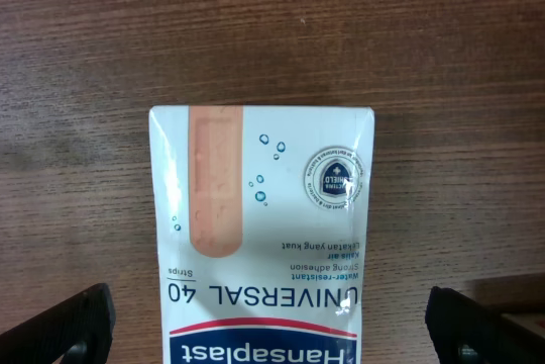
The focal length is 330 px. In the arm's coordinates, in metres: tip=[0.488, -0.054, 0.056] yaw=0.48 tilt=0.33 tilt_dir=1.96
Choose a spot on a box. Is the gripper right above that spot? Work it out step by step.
Box: pixel (260, 222)
Going straight down, the gripper lands at: (276, 270)
Error right in the image ≈ -0.006 m
Error up in the image ≈ 0.018 m
Image right, in the arm's axes = (cos(yaw), sin(yaw)) = (cos(0.48), sin(0.48)) = (0.887, 0.462)
Image up, in the arm's axes = (-sin(yaw), cos(yaw)) = (-0.462, 0.887)
Move = error right * image right + error up * image up = -0.006 * (0.887, 0.462) + 0.018 * (-0.462, 0.887) = (-0.014, 0.013) m
Goal = tip + move = (0.488, -0.054) + (-0.014, 0.013) = (0.474, -0.041) m
Distance to move = sqrt((-0.014)^2 + 0.013^2) = 0.019 m
Lined up (within 0.02 m)? 0.019 < 0.02, so yes
